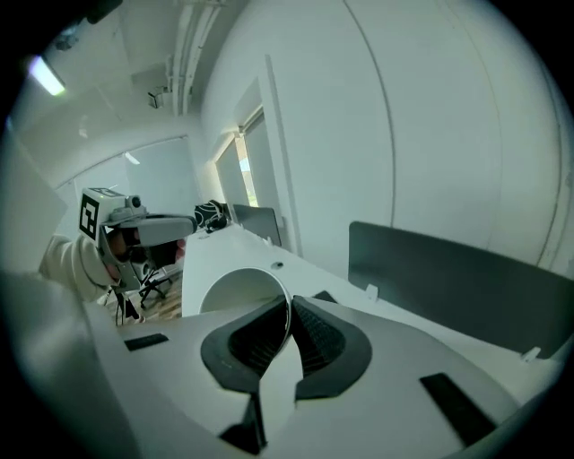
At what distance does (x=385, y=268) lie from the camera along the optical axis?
1.178ft

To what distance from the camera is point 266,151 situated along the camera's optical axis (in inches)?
39.72

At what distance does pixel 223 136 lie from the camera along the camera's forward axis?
4.063 ft

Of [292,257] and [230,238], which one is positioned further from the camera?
[230,238]

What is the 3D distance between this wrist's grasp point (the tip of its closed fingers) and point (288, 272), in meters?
0.540

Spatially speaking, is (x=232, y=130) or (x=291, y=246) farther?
(x=232, y=130)

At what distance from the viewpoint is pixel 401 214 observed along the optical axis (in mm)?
363

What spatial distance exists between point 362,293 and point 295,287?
0.870ft

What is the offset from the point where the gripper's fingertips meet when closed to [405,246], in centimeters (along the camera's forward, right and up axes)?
(18.6, 30.5, 1.6)

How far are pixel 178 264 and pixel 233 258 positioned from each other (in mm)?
2207

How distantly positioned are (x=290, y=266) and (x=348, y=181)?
0.473 metres

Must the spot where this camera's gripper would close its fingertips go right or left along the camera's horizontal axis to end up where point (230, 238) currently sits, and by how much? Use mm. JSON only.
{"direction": "left", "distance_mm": 560}

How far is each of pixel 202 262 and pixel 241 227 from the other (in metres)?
0.610

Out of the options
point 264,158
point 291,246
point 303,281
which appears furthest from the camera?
point 264,158

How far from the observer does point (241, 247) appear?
0.948m

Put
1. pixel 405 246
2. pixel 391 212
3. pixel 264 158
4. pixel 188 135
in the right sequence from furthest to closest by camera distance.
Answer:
pixel 188 135, pixel 264 158, pixel 391 212, pixel 405 246

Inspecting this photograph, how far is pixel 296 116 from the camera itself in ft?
1.636

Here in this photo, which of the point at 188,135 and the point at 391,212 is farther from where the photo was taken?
the point at 188,135

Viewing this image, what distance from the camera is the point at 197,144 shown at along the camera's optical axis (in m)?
1.892

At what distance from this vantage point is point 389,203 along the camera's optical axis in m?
0.381

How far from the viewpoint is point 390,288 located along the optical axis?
0.359m

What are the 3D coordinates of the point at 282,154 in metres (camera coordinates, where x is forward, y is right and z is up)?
(0.625, -0.047, 0.391)

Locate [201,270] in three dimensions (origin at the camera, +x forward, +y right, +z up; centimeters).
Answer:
(73.7, -56.9, -23.9)

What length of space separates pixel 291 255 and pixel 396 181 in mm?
607

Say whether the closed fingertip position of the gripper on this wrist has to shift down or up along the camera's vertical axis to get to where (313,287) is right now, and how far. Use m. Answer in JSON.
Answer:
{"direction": "down", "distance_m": 0.172}

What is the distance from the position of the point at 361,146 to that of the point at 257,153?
3.355 feet

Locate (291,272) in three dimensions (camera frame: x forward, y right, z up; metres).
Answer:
(0.633, -0.006, -0.192)
